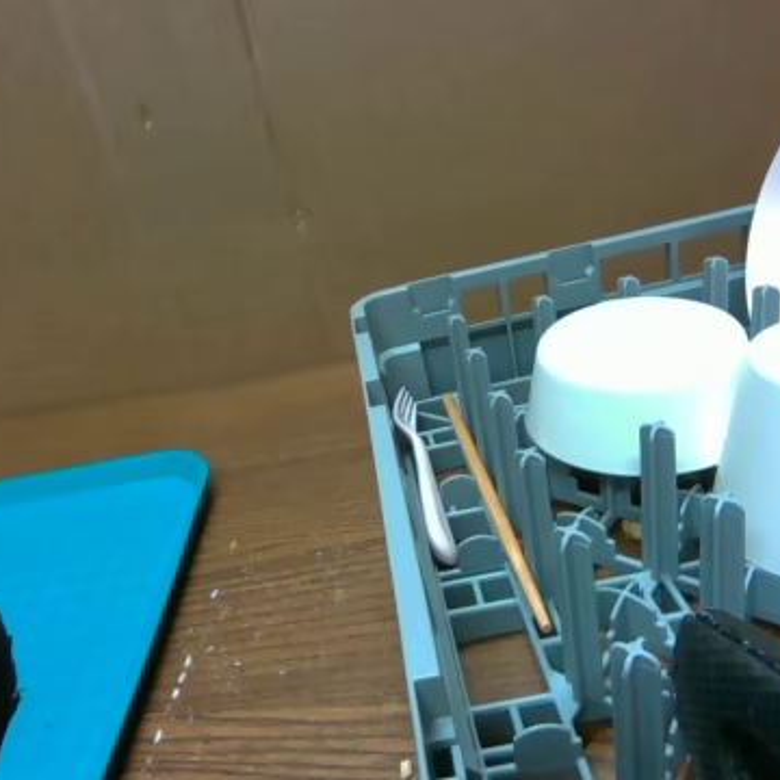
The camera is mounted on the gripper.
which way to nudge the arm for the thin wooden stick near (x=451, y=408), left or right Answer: Going by the photo, right.
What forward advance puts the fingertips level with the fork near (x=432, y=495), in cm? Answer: I'd say 25.0 cm.
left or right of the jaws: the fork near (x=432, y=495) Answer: Right, judging by the image.
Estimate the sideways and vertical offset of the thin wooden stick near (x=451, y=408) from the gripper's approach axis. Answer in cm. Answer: It's 7.1 cm right and 14.0 cm down.
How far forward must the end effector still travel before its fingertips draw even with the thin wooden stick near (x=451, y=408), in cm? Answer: 35.8 cm in the pointing direction.
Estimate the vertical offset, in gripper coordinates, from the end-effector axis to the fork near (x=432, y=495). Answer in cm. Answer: It's 13.9 cm down.
